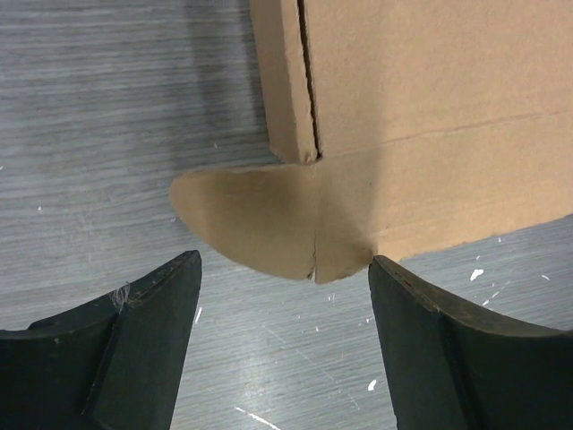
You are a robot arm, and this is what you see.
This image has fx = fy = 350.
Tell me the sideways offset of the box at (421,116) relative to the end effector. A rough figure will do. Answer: Looks like 5 centimeters right.
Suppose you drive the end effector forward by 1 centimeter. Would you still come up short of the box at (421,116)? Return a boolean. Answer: True
